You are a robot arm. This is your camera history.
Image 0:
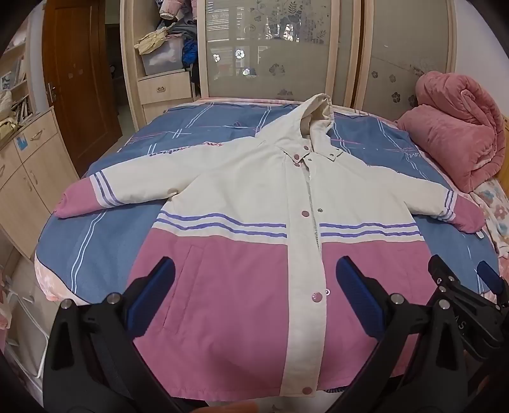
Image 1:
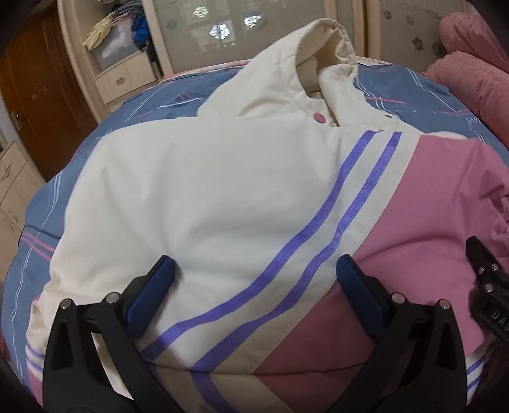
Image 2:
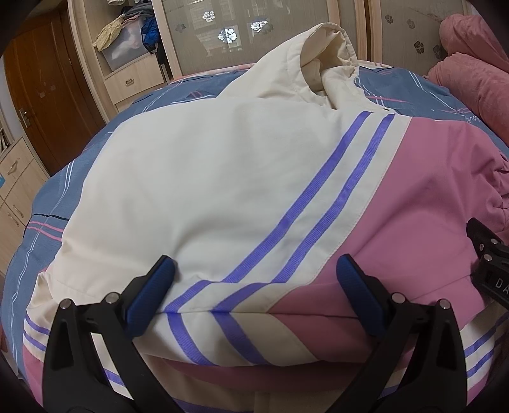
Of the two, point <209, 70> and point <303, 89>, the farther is point <209, 70>.
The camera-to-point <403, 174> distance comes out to 4 inches.
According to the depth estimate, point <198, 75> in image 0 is 41 inches from the camera.
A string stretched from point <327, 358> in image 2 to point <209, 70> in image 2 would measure 41 inches.
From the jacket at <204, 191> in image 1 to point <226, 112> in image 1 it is 5 inches.
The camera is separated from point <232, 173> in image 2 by 5 inches.
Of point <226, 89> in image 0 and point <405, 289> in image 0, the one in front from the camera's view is point <405, 289> in image 0.
